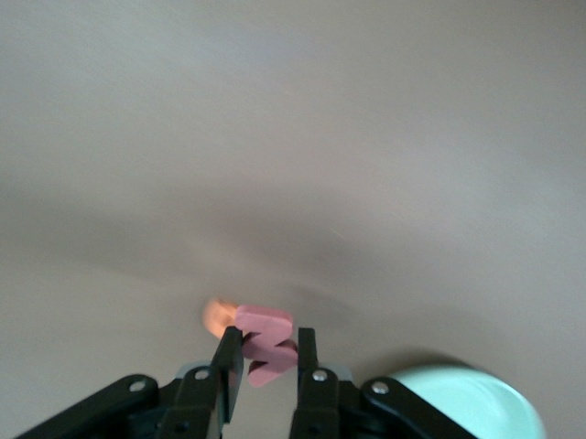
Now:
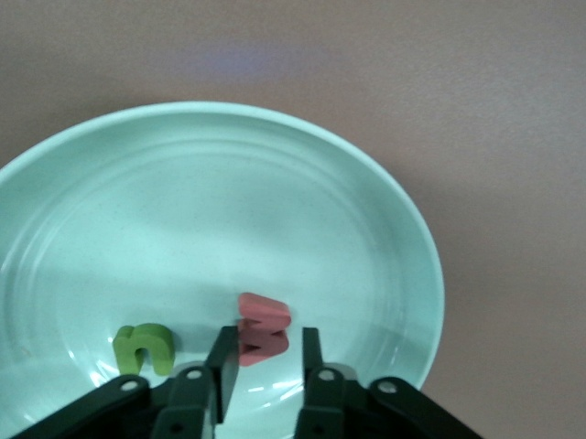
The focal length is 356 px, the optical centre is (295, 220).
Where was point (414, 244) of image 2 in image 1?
[524, 423]
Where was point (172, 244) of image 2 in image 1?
hidden
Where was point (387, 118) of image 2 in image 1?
[514, 356]
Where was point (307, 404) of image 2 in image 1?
on the gripper
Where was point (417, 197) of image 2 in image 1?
[521, 391]
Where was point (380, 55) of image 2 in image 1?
[516, 332]
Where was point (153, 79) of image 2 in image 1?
[422, 339]
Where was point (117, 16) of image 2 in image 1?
[416, 317]
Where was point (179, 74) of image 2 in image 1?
[432, 338]
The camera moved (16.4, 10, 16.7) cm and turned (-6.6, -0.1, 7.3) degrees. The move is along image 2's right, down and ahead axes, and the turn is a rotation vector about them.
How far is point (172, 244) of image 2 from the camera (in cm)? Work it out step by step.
Match in image 1: hidden, so can't triangulate
Estimated depth ≈ 14.3 cm
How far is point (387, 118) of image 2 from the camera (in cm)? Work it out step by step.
Match in image 1: (514, 356)
Lens distortion: small
Without the rotation = (514, 356) rotated by (6.6, 0.1, -7.3) degrees = (520, 283)
Parallax in y = 283 - 118 = 165 px
Pixels from centre = 283 - 220 = 63 px
Depth = (focal length × move down - pixels from centre × move ahead) / parallax = (356 × 10 - 63 × 16.7) / 165 = (3560 - 1052.1) / 165 = 2507.9 / 165 = 15.2 cm
